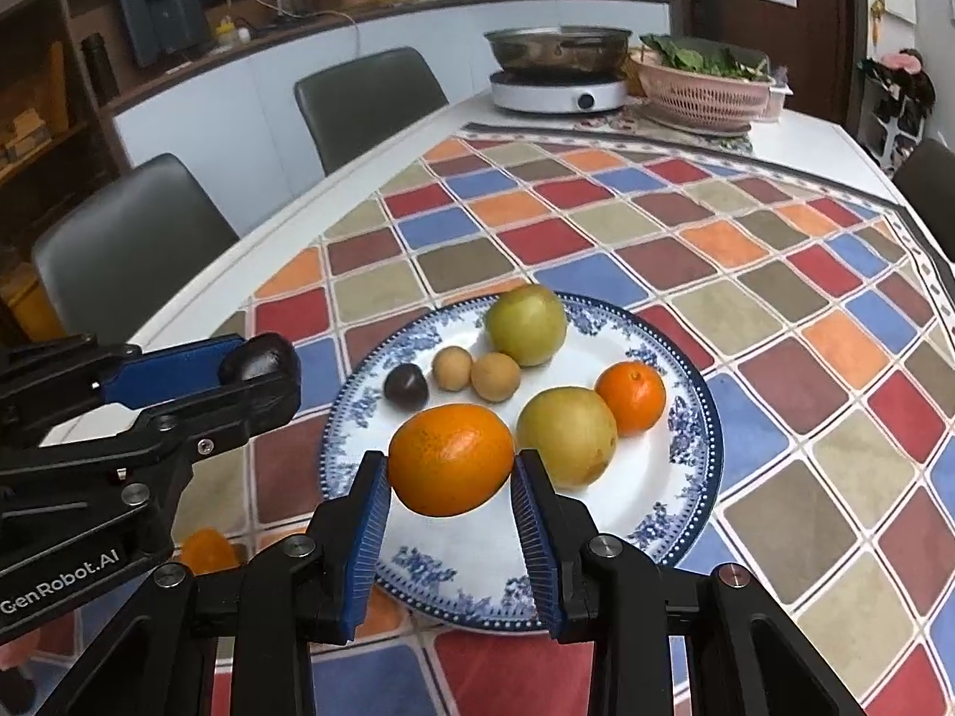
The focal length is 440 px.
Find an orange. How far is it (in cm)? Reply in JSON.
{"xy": [449, 457], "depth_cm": 11.1}
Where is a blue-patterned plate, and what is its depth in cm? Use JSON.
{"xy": [457, 570], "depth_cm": 18.2}
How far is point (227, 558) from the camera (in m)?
0.19
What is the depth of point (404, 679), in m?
0.15
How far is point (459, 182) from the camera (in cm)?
50.4
